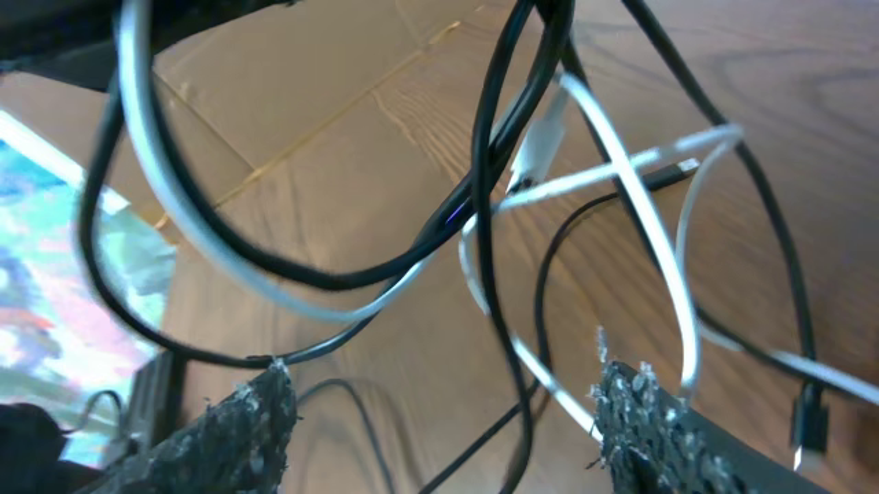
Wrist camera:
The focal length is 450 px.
Query: sideways move needed to align with the plug at <811, 423>? No need to be exact. Tell me briefly.
Result: Should be 17 centimetres right.
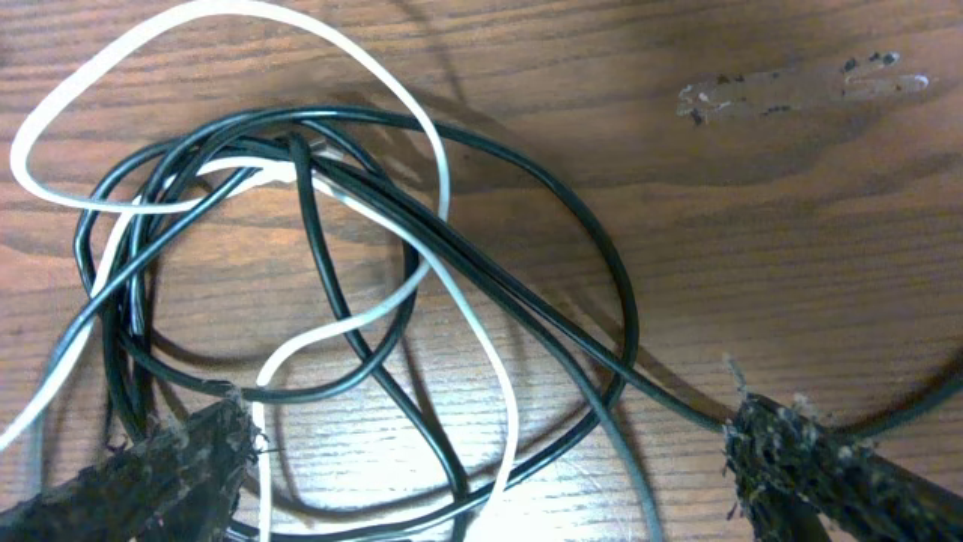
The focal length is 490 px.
Query: sideways move needed to align with the small pale scuff at <763, 92>? No need to be exact. Tell me briefly.
Result: Should be 10 centimetres right.
